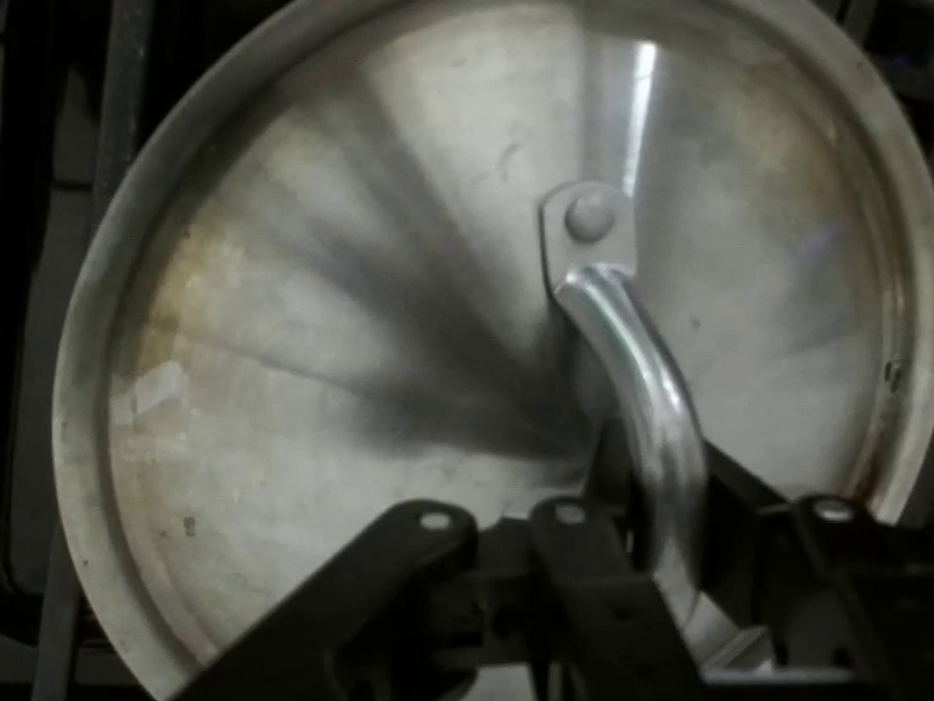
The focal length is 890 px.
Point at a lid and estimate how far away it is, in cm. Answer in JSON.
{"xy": [308, 371], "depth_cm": 16.9}
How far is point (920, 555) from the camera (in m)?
0.12
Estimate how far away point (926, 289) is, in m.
0.20
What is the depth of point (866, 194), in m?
0.19
